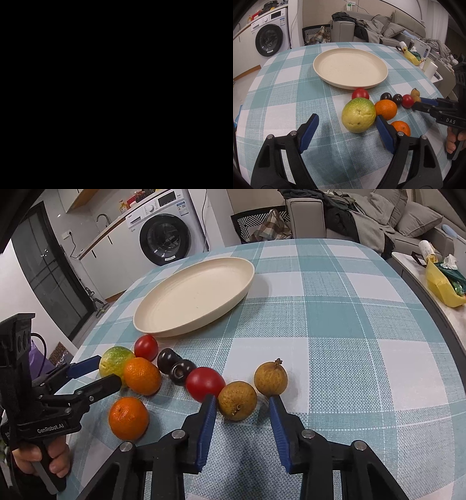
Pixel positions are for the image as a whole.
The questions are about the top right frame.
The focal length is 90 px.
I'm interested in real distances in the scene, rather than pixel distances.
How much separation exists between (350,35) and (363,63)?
120.2 cm

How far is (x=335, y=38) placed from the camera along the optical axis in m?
1.407

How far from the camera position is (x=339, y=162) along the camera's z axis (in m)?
0.112

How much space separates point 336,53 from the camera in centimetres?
33.4

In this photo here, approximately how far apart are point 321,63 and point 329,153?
26.1 centimetres

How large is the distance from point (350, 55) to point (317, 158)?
0.354m

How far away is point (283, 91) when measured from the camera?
0.663 ft

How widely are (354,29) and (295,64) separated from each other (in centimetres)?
133.1

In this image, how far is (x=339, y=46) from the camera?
1.420 feet

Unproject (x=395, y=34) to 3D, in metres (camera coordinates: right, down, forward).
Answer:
(1.045, -1.238, 1.427)

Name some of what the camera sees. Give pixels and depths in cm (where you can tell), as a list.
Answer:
- empty cream plate [350, 68]: 28.5 cm
- white cup [430, 69]
- washing machine [269, 37]
- yellow bag [412, 57]: 63.8 cm
- big yellow-green citrus [358, 115]: 12.3 cm

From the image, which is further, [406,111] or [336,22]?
[336,22]

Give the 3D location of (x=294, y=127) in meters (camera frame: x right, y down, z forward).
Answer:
(-0.103, 0.071, 0.144)

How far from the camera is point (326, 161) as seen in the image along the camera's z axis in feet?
0.363

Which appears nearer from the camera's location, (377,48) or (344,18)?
(377,48)

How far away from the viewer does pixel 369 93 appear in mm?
223

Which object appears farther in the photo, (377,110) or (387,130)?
(377,110)

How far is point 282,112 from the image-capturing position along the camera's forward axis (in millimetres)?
161
